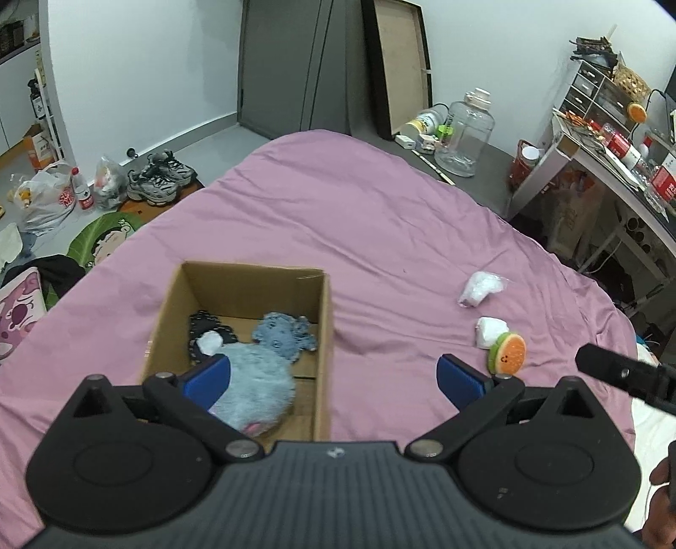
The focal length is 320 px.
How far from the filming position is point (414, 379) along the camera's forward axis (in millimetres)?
340

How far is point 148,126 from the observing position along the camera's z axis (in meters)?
1.096

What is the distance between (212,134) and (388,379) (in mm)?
1589

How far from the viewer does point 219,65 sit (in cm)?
119.2

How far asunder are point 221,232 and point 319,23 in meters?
1.089

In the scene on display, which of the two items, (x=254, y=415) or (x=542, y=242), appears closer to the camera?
(x=254, y=415)

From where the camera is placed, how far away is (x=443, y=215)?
1.776 ft

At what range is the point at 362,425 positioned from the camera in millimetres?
302

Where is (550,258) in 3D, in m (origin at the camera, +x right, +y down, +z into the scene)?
(0.422, -0.045, 0.511)

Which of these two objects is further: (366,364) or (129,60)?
(129,60)

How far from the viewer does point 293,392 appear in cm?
25.7

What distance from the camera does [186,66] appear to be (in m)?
1.048

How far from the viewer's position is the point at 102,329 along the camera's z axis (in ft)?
1.048

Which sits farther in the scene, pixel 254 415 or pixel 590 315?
pixel 590 315

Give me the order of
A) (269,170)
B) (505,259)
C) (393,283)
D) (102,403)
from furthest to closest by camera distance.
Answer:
(269,170)
(505,259)
(393,283)
(102,403)

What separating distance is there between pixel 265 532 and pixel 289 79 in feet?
5.012

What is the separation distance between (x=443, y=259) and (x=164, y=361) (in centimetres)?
41.0

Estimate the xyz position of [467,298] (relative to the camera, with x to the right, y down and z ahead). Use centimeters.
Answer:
(18.8, 2.4, 41.8)

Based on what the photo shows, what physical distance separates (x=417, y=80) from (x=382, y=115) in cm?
27.5

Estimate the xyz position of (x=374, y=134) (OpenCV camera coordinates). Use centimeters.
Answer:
(10.7, -39.3, 77.4)

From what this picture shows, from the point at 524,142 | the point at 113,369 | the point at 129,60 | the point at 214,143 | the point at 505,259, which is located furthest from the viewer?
the point at 214,143

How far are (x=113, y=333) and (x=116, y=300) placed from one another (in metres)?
0.048

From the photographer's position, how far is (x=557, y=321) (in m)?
0.437
